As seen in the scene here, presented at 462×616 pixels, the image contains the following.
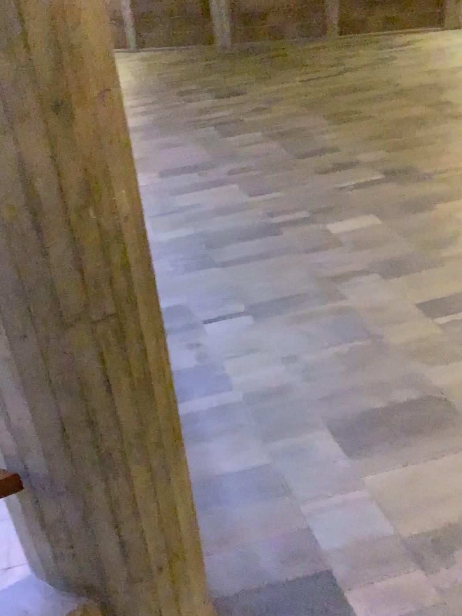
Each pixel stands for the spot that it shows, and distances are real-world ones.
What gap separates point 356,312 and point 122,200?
9.35 feet

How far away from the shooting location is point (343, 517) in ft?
9.02

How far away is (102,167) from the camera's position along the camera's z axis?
1.43m

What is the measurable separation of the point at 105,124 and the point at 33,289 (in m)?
0.37

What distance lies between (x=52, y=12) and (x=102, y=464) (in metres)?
0.99

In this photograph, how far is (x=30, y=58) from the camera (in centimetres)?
124

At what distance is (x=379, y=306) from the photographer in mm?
4197

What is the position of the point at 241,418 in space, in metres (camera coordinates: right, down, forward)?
(0.05, 0.53, 3.37)

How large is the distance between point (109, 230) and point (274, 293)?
306 centimetres

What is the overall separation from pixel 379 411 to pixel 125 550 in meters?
1.79

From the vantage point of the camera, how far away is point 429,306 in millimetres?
4135

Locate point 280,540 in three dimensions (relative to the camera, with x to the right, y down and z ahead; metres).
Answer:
(0.19, 0.90, 2.67)

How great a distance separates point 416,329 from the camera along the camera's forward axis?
3927 millimetres

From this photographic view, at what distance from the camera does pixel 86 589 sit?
1.88 metres

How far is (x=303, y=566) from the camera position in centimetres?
254

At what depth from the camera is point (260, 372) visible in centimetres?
371

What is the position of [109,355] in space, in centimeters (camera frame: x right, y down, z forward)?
(-27, 11, 155)

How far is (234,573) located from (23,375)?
141 centimetres
